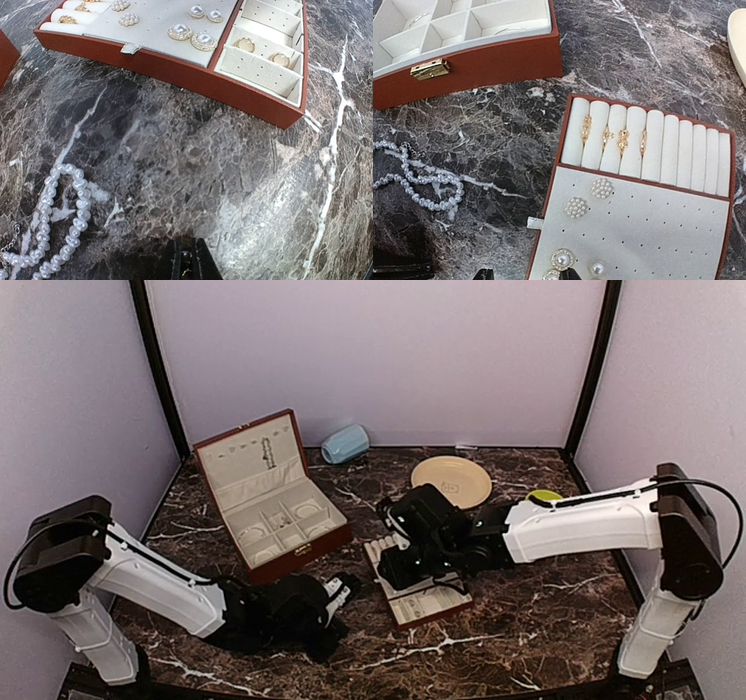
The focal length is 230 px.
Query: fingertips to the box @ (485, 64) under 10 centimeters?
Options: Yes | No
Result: No
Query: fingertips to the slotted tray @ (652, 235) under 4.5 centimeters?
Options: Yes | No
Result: No
